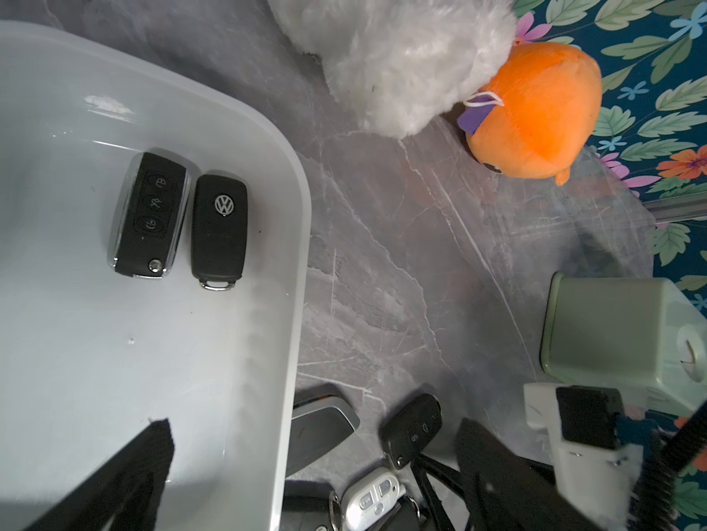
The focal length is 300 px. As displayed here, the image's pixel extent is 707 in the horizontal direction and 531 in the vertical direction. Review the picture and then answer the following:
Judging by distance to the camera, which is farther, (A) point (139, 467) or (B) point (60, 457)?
(B) point (60, 457)

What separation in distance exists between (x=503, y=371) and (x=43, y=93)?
1.435 feet

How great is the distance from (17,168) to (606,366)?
526 millimetres

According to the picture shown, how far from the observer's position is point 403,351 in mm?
280

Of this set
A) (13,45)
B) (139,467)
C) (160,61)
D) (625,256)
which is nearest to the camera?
(139,467)

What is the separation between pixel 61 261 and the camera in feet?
0.488

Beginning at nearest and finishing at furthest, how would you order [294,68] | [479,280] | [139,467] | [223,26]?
[139,467] → [223,26] → [294,68] → [479,280]

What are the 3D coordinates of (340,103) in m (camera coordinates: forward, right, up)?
(0.174, -0.008, 0.089)

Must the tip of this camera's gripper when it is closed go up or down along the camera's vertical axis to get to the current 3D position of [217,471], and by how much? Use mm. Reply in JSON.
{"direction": "down", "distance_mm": 77}

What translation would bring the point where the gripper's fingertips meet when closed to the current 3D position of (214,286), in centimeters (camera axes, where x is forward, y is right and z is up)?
(9.2, -8.1, 3.8)

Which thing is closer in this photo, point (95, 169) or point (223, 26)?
point (95, 169)

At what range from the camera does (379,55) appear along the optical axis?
139 millimetres

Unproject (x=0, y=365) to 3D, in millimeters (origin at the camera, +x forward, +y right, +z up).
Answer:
(133, -183, -48)

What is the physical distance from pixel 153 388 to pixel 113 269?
0.072 m

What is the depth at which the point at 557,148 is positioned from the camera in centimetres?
28.1

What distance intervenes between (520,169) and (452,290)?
0.409ft

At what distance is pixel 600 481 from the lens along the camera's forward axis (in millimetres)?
169

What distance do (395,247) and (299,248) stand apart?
0.461 ft

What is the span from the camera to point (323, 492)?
0.229 m

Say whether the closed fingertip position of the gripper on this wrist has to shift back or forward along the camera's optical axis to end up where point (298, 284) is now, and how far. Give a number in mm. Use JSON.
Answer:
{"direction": "forward", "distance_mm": 63}

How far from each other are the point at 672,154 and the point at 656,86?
164 mm

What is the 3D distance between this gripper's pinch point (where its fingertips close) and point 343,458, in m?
0.174

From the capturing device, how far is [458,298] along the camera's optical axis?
326mm

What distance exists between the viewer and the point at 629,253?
0.576 meters

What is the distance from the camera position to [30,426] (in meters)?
0.138

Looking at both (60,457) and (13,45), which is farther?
(60,457)

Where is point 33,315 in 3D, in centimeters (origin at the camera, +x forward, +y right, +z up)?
(14.1, -17.3, -2.5)
